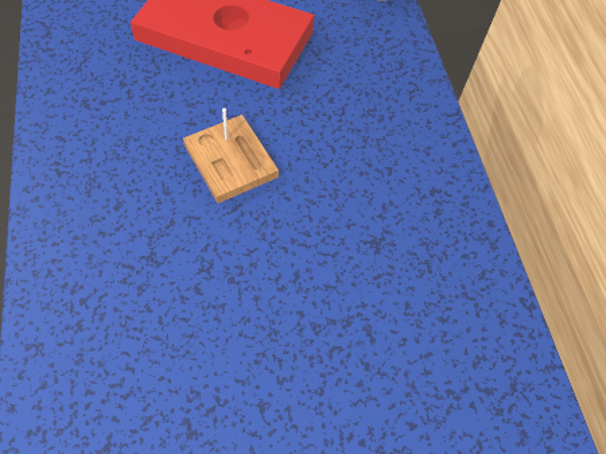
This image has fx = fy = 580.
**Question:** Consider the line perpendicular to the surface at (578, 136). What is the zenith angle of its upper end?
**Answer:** 90°.

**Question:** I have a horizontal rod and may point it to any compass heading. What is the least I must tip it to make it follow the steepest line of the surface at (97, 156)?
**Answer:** 0°.

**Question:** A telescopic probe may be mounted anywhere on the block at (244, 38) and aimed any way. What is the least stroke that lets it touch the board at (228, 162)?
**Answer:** 7.0 centimetres.

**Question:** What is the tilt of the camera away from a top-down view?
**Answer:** 31°.

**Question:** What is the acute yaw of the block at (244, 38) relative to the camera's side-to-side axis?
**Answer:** 23°.

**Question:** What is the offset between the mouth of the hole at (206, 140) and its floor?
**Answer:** 0.5 centimetres.

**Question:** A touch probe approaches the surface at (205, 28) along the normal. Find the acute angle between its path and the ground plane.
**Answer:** 90°.

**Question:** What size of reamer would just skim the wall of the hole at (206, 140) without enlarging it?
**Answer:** 1.9 centimetres.

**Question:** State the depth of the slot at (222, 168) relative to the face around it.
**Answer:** 0.6 centimetres.

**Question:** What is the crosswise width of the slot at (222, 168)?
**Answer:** 1.5 centimetres.

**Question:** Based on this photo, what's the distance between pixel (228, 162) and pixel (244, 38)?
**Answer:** 19.1 centimetres.

